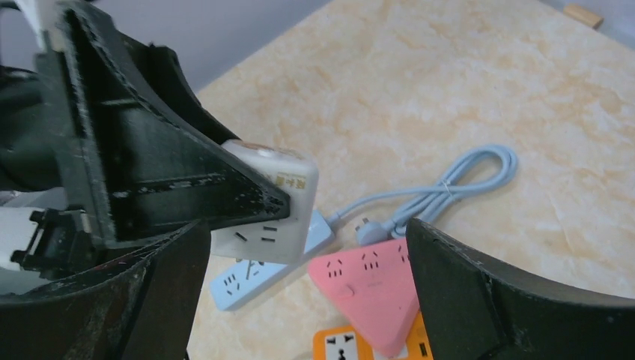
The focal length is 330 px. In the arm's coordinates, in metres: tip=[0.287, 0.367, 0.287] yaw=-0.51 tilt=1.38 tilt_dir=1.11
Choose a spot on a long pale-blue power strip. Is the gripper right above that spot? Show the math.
Long pale-blue power strip: pixel (250, 277)
Where the gripper would land: (367, 300)
Offset right in the image ≈ -0.148 m
Offset up in the image ≈ 0.037 m
Image right, in the arm's axes = (cos(yaw), sin(yaw)) = (cos(-0.51), sin(-0.51)) = (0.873, -0.488)
Image up, in the arm's axes = (-sin(yaw), cos(yaw)) = (0.488, 0.873)
Move = offset right * image right + offset up * image up = -0.148 * (0.873, -0.488) + 0.037 * (0.488, 0.873) = (-0.111, 0.105) m
New position = tip + move = (0.287, 0.367) + (-0.111, 0.105) = (0.176, 0.472) m
Distance to move = sqrt((-0.111)^2 + 0.105^2) = 0.153 m
Lined up (within 0.02 m)? 0.153 >= 0.02, so no
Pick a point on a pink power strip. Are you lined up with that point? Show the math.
Pink power strip: pixel (362, 275)
Where the gripper would land: (367, 300)
Offset right in the image ≈ -0.005 m
Offset up in the image ≈ 0.027 m
Image right, in the arm's axes = (cos(yaw), sin(yaw)) = (cos(-0.51), sin(-0.51)) = (0.873, -0.488)
Image up, in the arm's axes = (-sin(yaw), cos(yaw)) = (0.488, 0.873)
Move = offset right * image right + offset up * image up = -0.005 * (0.873, -0.488) + 0.027 * (0.488, 0.873) = (0.009, 0.026) m
New position = tip + move = (0.287, 0.367) + (0.009, 0.026) = (0.296, 0.393) m
Distance to move = sqrt(0.009^2 + 0.026^2) = 0.028 m
Lined up (within 0.02 m)? 0.028 >= 0.02, so no
